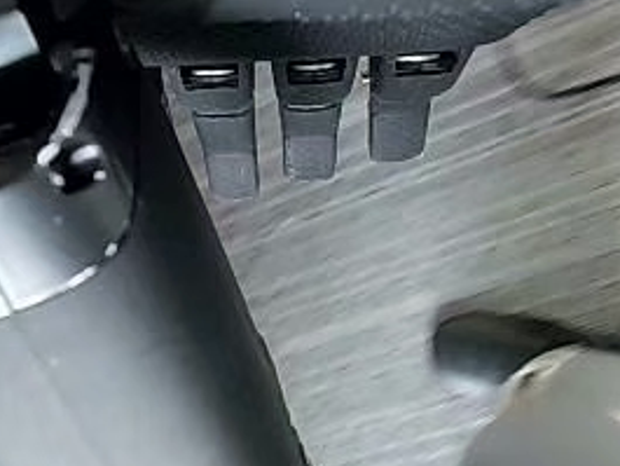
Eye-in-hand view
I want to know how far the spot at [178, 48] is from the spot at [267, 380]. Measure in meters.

0.047

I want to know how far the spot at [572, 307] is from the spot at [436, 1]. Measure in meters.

0.571

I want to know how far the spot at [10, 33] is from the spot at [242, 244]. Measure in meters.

0.582

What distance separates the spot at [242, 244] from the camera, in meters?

0.642

